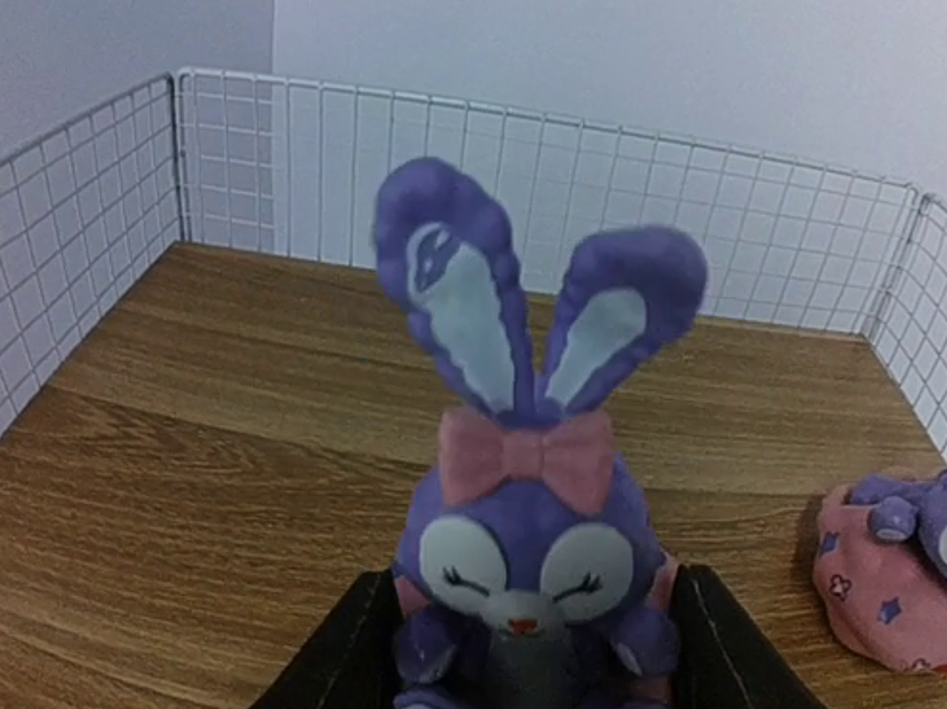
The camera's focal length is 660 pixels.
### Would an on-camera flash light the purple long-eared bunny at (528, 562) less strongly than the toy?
no

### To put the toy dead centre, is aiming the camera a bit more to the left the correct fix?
no

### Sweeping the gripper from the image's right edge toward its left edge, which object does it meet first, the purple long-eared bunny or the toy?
the toy

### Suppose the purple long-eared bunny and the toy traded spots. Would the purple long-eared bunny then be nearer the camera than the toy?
no

